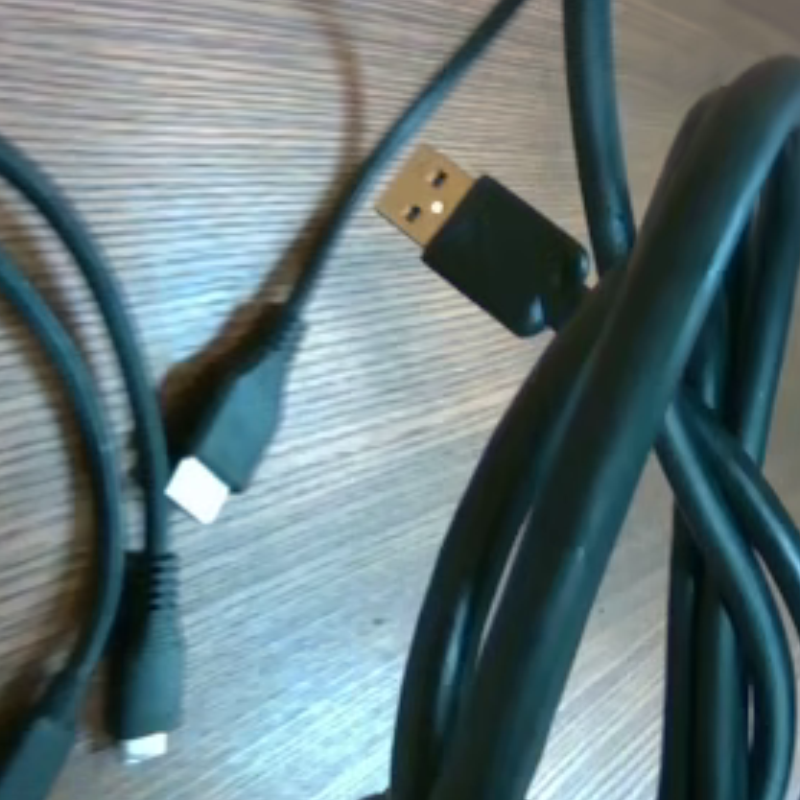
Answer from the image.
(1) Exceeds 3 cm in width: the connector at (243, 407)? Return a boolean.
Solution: false
